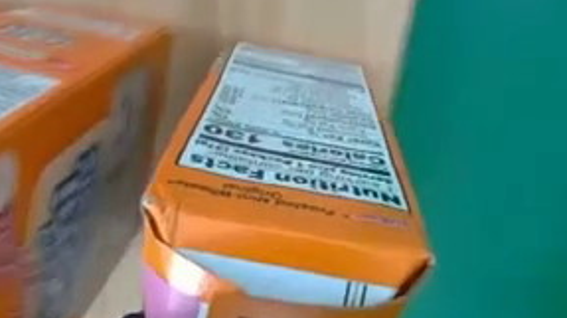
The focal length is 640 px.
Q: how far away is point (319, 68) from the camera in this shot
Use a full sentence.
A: From where the picture was taken, point (319, 68) is about 7.0 inches away.
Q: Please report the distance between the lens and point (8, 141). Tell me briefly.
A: Point (8, 141) sits 3.8 inches from the camera.
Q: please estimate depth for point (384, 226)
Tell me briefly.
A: The camera sees point (384, 226) at a depth of 3.5 inches.
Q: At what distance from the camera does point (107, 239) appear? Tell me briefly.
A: By my estimate, point (107, 239) is 6.4 inches from the camera.
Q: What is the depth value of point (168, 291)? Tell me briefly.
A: Point (168, 291) lies at roughly 3.3 inches from the camera.
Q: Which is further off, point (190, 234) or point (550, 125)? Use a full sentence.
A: Of point (190, 234) and point (550, 125), the camera is farther from point (550, 125).
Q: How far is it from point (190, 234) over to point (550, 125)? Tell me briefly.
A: The Euclidean distance from point (190, 234) to point (550, 125) measures 7.6 inches.
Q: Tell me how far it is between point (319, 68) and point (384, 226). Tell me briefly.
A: As the crow flies, point (319, 68) to point (384, 226) is 3.7 inches.
